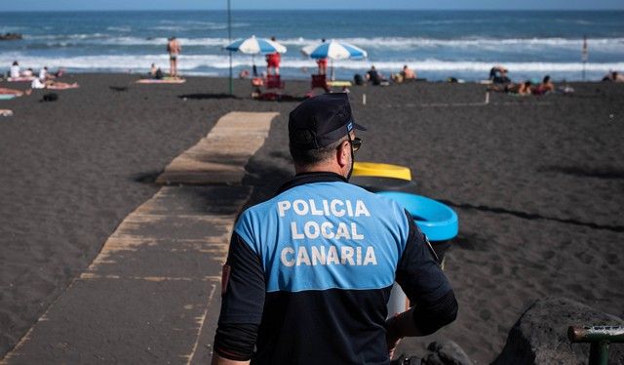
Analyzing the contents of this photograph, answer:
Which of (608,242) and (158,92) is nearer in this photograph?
(608,242)

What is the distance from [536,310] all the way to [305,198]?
2423 millimetres

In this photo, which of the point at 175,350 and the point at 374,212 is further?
the point at 175,350

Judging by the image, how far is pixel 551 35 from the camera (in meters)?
65.4

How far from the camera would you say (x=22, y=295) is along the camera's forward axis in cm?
516

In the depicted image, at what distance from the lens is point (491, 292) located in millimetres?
5570

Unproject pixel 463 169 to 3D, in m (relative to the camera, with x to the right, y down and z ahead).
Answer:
(2.48, -0.22, 9.86)

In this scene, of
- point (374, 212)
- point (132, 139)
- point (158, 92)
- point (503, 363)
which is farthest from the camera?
point (158, 92)

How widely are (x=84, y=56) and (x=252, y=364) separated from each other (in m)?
45.1

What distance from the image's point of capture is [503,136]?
1262 centimetres

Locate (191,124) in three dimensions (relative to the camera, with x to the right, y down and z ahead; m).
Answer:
(-2.82, -1.36, 14.16)

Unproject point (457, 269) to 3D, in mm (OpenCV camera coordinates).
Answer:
(1453, 870, 6016)

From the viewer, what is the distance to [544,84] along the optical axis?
2028 centimetres

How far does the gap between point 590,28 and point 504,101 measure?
2729 inches

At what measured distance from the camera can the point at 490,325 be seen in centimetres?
496

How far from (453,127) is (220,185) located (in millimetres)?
7132

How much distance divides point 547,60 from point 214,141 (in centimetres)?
3489

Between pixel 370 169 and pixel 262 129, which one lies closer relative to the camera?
pixel 370 169

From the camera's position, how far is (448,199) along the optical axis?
325 inches

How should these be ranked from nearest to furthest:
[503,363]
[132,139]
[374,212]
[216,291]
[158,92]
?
1. [374,212]
2. [503,363]
3. [216,291]
4. [132,139]
5. [158,92]

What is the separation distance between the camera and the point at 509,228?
717 cm

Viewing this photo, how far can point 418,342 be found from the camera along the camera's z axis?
4672 millimetres

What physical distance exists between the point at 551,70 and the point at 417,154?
25.9m
